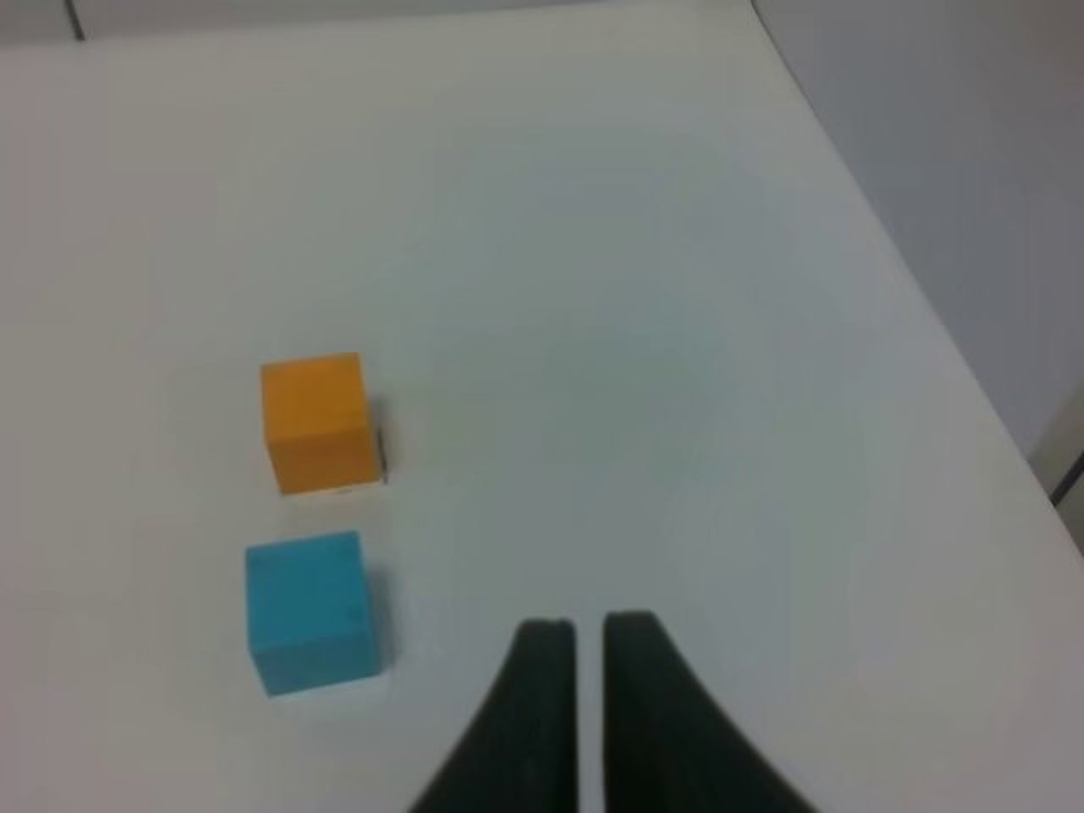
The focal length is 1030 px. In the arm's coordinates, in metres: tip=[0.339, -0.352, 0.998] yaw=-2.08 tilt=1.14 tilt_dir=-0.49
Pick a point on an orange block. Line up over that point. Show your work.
Orange block: pixel (317, 432)
Going straight down, the gripper lands: below the image
Offset right in the image ≈ -0.090 m
Offset up in the image ≈ 0.212 m
Image right, in the arm's axes = (cos(yaw), sin(yaw)) = (cos(-2.08), sin(-2.08)) = (-0.487, -0.873)
Image up, in the arm's axes = (-sin(yaw), cos(yaw)) = (0.873, -0.487)
Move = offset right * image right + offset up * image up = -0.090 * (-0.487, -0.873) + 0.212 * (0.873, -0.487) = (0.229, -0.025) m
Goal = tip + move = (0.339, -0.352) + (0.229, -0.025) = (0.568, -0.377) m
Length of the move = sqrt(0.229^2 + (-0.025)^2) = 0.230 m
Lined up already (within 0.02 m)? 0.230 >= 0.02, so no
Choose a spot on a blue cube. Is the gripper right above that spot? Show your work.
Blue cube: pixel (310, 622)
Going straight down, the gripper lands: below the image
Offset right in the image ≈ -0.083 m
Offset up in the image ≈ 0.130 m
Image right, in the arm's axes = (cos(yaw), sin(yaw)) = (cos(-2.08), sin(-2.08)) = (-0.487, -0.873)
Image up, in the arm's axes = (-sin(yaw), cos(yaw)) = (0.873, -0.487)
Move = offset right * image right + offset up * image up = -0.083 * (-0.487, -0.873) + 0.130 * (0.873, -0.487) = (0.154, 0.009) m
Goal = tip + move = (0.339, -0.352) + (0.154, 0.009) = (0.493, -0.343) m
Length of the move = sqrt(0.154^2 + 0.009^2) = 0.154 m
Lined up (within 0.02 m)? 0.154 >= 0.02, so no
